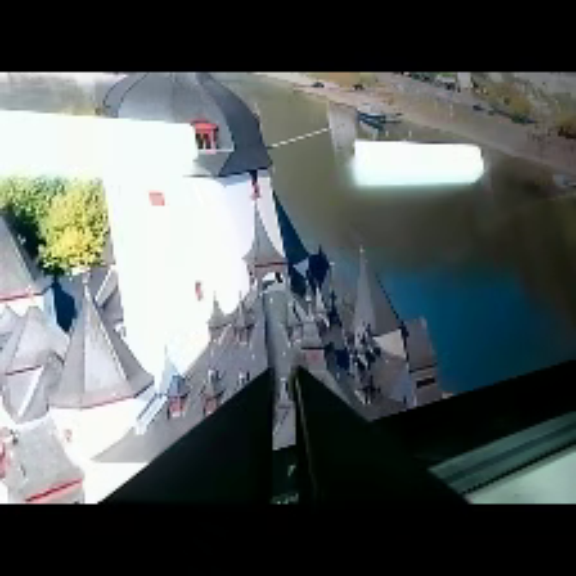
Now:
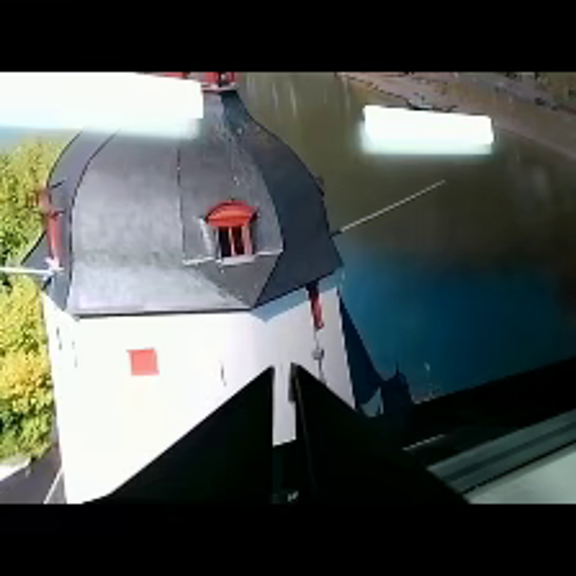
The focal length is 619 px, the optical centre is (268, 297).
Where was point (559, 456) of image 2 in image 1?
[548, 461]
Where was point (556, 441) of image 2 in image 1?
[544, 445]
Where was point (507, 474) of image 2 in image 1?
[497, 479]
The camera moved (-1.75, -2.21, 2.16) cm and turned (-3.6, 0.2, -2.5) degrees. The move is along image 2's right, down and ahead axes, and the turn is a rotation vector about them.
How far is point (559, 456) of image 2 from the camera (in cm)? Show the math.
In image 1: (548, 461)
Lens distortion: small
Without the rotation = (548, 461) rotated by (3.6, -0.2, 2.5) degrees = (535, 432)
Shift in x = 535 - 559 = -24 px
Pixels from centre = 535 - 268 = 267 px
Depth = (focal length * move right - pixels from centre * move ahead) / shift = (619 * (-1.75) - 267 * 2.16) / (-24) = (-1083.25 - 576.72) / (-24) = -1659.97 / (-24) = 69.2 cm
